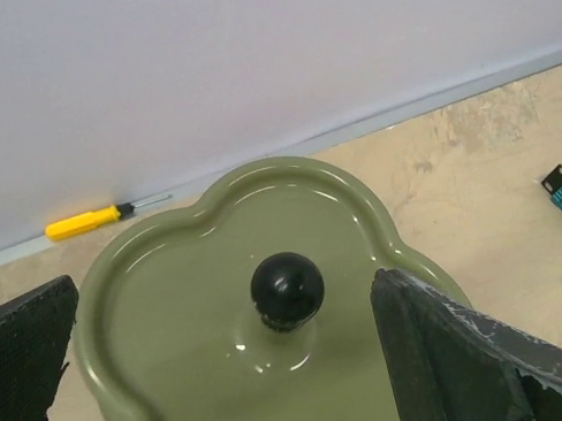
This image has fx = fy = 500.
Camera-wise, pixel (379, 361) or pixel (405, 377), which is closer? Pixel (405, 377) is nearer.
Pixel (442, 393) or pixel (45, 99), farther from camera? That would be pixel (45, 99).
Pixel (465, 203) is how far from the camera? Somewhere near 590 mm.
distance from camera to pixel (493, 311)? Estimated at 527 mm.
